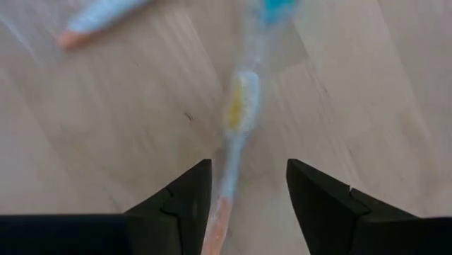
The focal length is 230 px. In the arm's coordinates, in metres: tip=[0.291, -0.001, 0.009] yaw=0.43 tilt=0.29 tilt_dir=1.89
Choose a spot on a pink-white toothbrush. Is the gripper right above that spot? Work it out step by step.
Pink-white toothbrush: pixel (236, 106)
Where the gripper would land: (245, 162)
Offset right in the image: about -0.005 m
Offset up in the image: about 0.029 m
Image right, in the arm's axes = (cos(yaw), sin(yaw)) = (cos(0.43), sin(0.43)) = (0.909, 0.417)
Image up, in the arm's axes = (-sin(yaw), cos(yaw)) = (-0.417, 0.909)
Move = offset right * image right + offset up * image up = -0.005 * (0.909, 0.417) + 0.029 * (-0.417, 0.909) = (-0.017, 0.024) m
Goal = tip + move = (0.291, -0.001) + (-0.017, 0.024) = (0.274, 0.023) m
Length of the move = sqrt((-0.017)^2 + 0.024^2) = 0.029 m
Lined up (within 0.02 m)? 0.029 >= 0.02, so no
